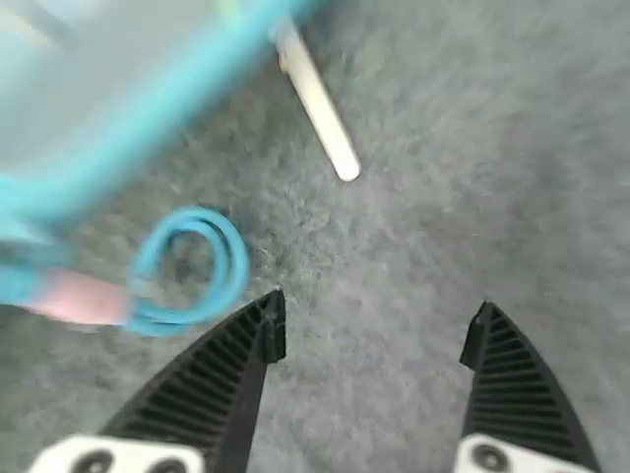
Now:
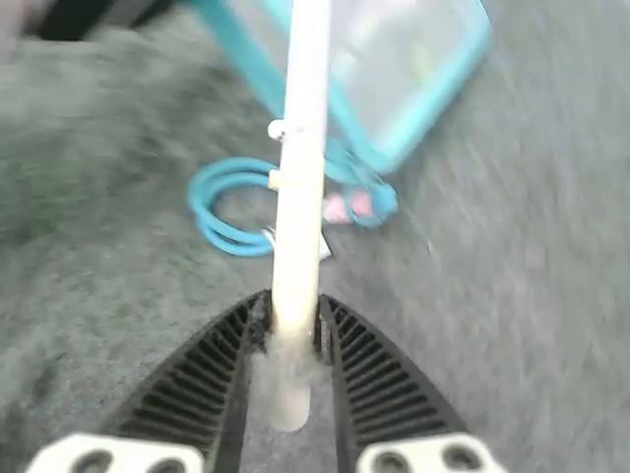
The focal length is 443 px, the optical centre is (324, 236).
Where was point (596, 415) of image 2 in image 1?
hidden
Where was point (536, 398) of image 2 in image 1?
hidden
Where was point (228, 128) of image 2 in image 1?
[109, 229]
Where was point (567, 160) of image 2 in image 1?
[563, 165]
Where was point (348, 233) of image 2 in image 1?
hidden
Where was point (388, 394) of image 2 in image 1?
on the gripper
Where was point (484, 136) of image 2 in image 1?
[441, 160]
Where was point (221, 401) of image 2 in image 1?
on the gripper
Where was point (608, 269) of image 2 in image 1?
[612, 297]
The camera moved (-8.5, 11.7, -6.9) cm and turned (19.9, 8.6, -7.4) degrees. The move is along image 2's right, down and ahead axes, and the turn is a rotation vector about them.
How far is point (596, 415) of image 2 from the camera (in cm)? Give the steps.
In image 1: hidden, so can't triangulate
Depth by eye ≈ 29.0 cm
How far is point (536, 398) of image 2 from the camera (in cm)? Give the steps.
In image 1: hidden, so can't triangulate
Depth by eye ≈ 28.1 cm
